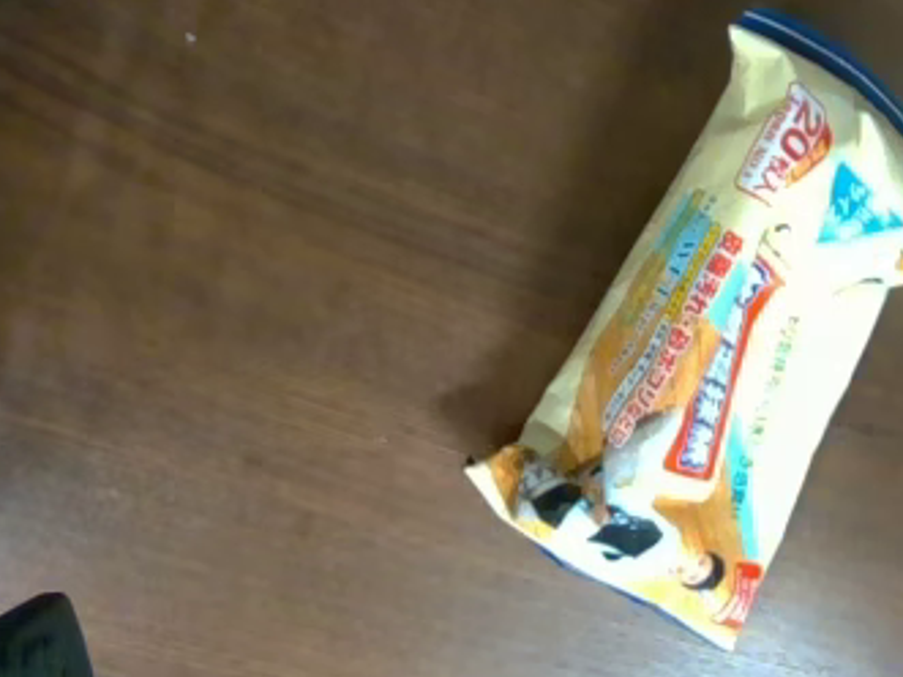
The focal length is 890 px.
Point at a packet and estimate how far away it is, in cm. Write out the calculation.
Position in the image: (653, 465)
Endpoints: (586, 574), (889, 97)
Size in pixels = sqrt((889 - 586)^2 + (574 - 97)^2) = 565 px
Physical size ≈ 19.6 cm
Depth = focal length * physical size / size in pixels = 890 * 19.6 / 565 = 30.9 cm
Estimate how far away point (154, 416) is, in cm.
32.1
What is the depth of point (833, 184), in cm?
30.5
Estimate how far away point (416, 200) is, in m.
0.33
